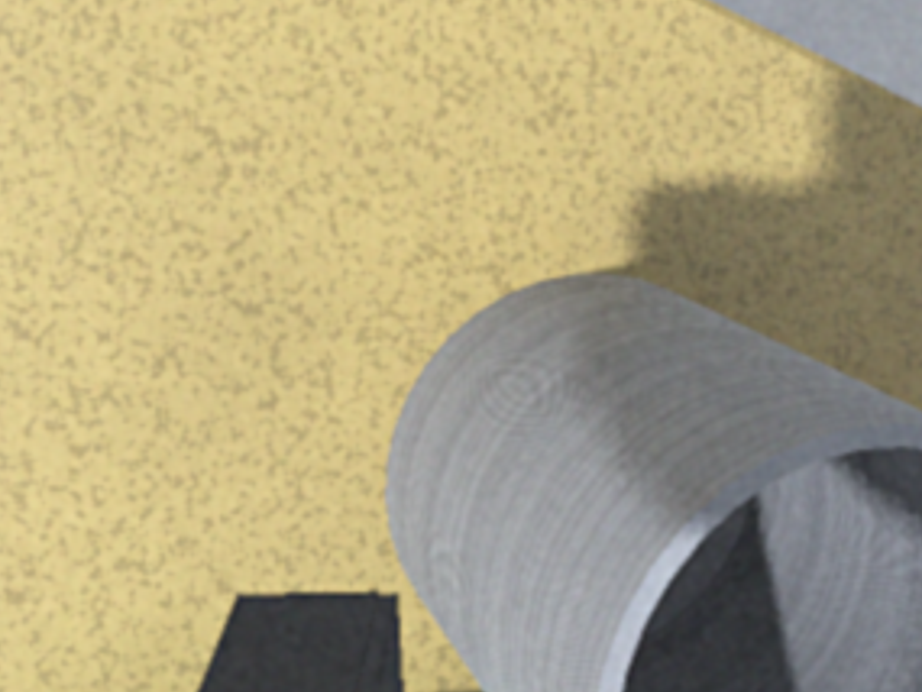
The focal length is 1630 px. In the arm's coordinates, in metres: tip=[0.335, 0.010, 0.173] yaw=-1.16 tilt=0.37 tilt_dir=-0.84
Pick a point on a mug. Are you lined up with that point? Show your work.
Mug: pixel (778, 606)
Where the gripper would land: (333, 292)
Gap right in the picture ≈ 0.073 m
Gap up in the picture ≈ -0.059 m
Picture right, in the arm's axes = (cos(yaw), sin(yaw)) = (cos(-1.16), sin(-1.16)) = (0.399, -0.917)
Picture up, in the arm's axes = (-sin(yaw), cos(yaw)) = (0.917, 0.399)
Move = gap right × picture right + gap up × picture up = 0.073 × (0.399, -0.917) + (-0.059) × (0.917, 0.399) = (-0.025, -0.090) m
Target = tip + move = (0.335, 0.010) + (-0.025, -0.090) = (0.310, -0.080) m
Distance to move = √((-0.025)² + (-0.090)²) = 0.093 m
Lined up (within 0.02 m)? 0.093 ≥ 0.02, so no
